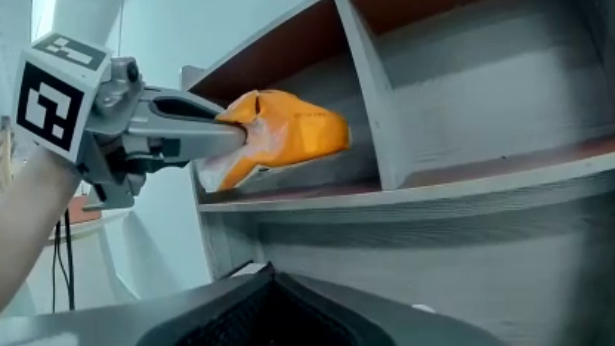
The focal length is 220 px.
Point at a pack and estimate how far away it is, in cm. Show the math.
Pixel: (283, 129)
Opposite edges: (253, 90), (279, 166)
Span in pixels = √((279 - 253)² + (166 - 90)²) = 80 px
Real span ≈ 7.0 cm
Distance from the camera = focal length · real span / span in pixels = 220 · 7.0 / 80 = 19.2 cm
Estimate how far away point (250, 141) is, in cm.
19.9
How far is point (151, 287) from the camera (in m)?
1.061
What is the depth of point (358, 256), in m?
0.332
